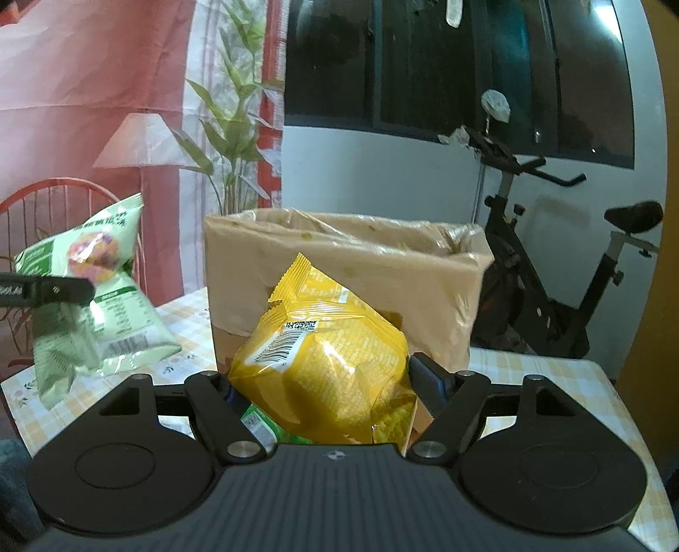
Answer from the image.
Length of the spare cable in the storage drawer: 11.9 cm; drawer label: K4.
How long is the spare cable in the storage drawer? 11.9 cm
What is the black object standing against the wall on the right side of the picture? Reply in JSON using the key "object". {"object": "exercise bike"}
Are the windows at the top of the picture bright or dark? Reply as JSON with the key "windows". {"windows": "dark"}
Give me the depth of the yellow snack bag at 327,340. approx. 115 millimeters
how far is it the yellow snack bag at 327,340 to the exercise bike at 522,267 approx. 1296 millimeters
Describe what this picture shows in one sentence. A black gripper is at a yellow snack bag in front of a plastic-lined box on a checked tablecloth, with a green and white packet to the left and an exercise bike behind.
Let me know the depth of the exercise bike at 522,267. approx. 1152 millimeters
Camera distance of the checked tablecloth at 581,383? approx. 391 millimeters
